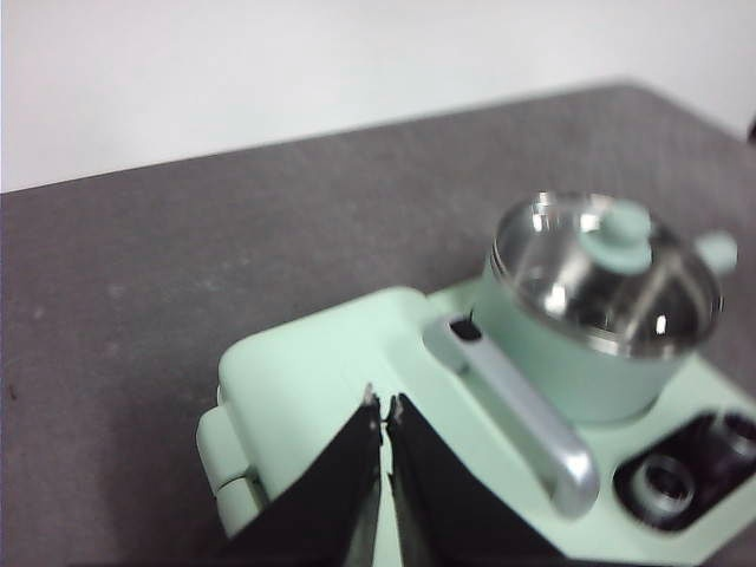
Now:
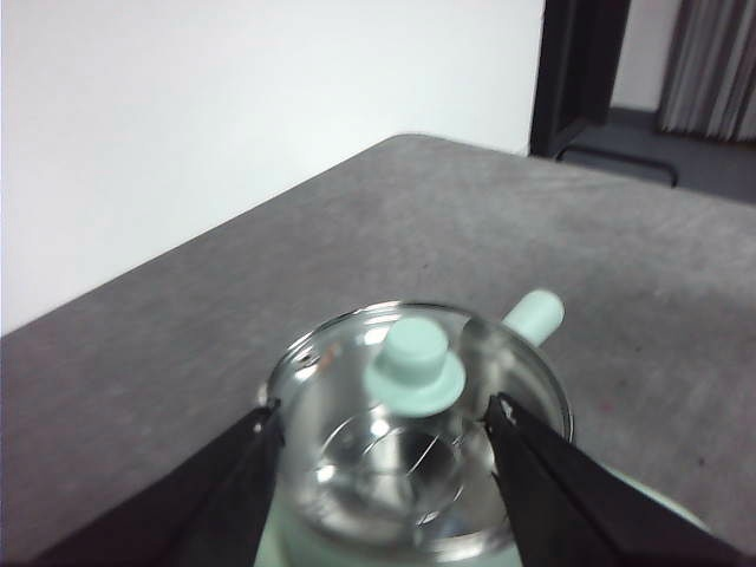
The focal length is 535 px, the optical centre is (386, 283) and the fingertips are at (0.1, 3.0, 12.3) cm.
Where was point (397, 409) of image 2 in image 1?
[597, 260]
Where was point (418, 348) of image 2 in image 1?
[629, 225]
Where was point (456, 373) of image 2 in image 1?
[645, 255]
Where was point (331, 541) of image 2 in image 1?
[535, 314]
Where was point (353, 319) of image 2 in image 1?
[578, 200]
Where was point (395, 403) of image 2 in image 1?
[597, 257]
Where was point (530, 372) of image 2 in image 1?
[697, 282]
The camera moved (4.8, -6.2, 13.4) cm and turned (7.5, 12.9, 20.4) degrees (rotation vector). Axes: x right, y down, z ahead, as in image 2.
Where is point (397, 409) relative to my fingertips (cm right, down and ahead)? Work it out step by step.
Same point in image 1: (597, 260)
Lens distortion: small
Without the rotation = (597, 260) rotated by (-7.5, -12.9, -20.4) degrees = (461, 281)
Disparity in y = 281 - 409 = -128 px
Pixels from centre = 281 - 283 = -2 px
Depth = (focal length * move down - pixels from centre * move ahead) / disparity = (535 * (-6.2) - (-2) * 13.4) / (-128) = (-3317 - (-26.8)) / (-128) = -3290.2 / (-128) = 25.7 cm
Right of the camera = (x - centre x) * depth / focal length = (397 - 386) * 25.7 / 535 = 0.5 cm
Down from the camera = (y - centre y) * depth / focal length = (409 - 283) * 25.7 / 535 = 6.1 cm
From the fingertips = (right, down, depth) - fingertips = (0.5, 6.1, 25.7) - (0.1, 3.0, 12.3) = (0.4, 3.1, 13.4) cm
If I closed now, would that point be between the fingertips? no
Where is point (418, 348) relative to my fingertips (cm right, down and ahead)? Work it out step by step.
Same point in image 1: (629, 225)
Lens distortion: small
Without the rotation = (629, 225) rotated by (-7.5, -12.9, -20.4) degrees = (475, 241)
Disparity in y = 241 - 348 = -107 px
Pixels from centre = 241 - 283 = -42 px
Depth = (focal length * move down - pixels from centre * move ahead) / disparity = (535 * (-6.2) - (-42) * 13.4) / (-107) = (-3317 - (-562.8)) / (-107) = -2754.2 / (-107) = 25.7 cm
Right of the camera = (x - centre x) * depth / focal length = (418 - 386) * 25.7 / 535 = 1.5 cm
Down from the camera = (y - centre y) * depth / focal length = (348 - 283) * 25.7 / 535 = 3.1 cm
From the fingertips = (right, down, depth) - fingertips = (1.5, 3.1, 25.7) - (0.1, 3.0, 12.3) = (1.4, 0.1, 13.4) cm
If I closed now, would that point be between the fingertips? no
